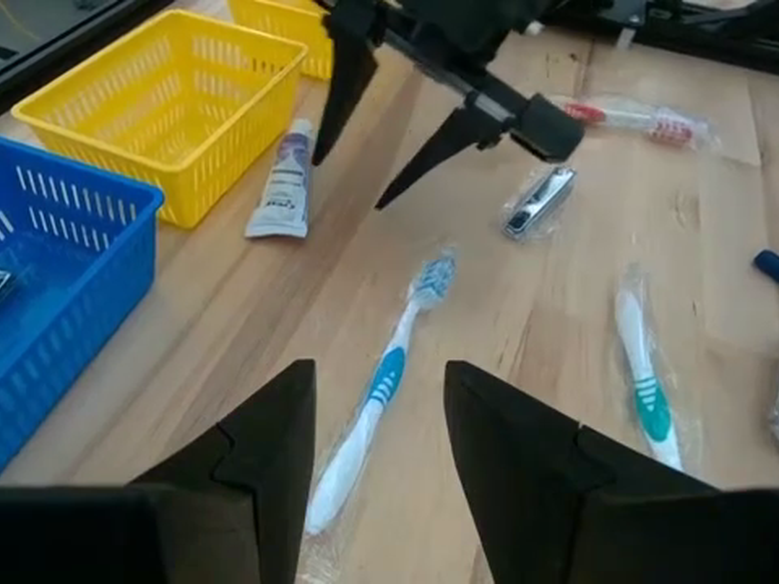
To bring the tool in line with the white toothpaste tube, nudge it left.
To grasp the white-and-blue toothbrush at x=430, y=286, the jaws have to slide right.
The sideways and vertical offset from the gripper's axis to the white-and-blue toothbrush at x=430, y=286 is 3.9 cm right and 3.4 cm down.
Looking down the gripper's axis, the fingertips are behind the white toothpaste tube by 21.1 cm.
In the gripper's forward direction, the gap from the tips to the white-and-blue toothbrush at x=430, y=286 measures 16.5 cm.
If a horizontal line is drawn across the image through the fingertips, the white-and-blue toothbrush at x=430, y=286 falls above it.
